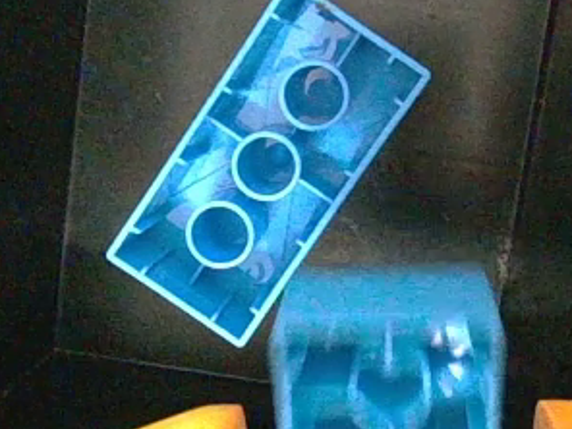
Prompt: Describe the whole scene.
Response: A blue toy brick lies upside down on a dark, tile-like surface, showing its hollow underside with three round tubes. Another blue brick, blurred and closer to the camera, is at the bottom of the view between two orange gripper fingertips.

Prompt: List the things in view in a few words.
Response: Two blue toy bricks, orange gripper fingertips, dark tiled surface

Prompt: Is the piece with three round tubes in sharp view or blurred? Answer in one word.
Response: Sharp

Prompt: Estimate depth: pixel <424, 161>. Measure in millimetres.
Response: 162

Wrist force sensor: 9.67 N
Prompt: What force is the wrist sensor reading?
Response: The wrist force sensor reads 9.67 N.

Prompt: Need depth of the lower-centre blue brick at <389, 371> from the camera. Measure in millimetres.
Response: 130

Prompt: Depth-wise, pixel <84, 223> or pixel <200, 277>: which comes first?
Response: pixel <200, 277>

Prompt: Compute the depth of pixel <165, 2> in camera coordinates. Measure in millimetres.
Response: 164

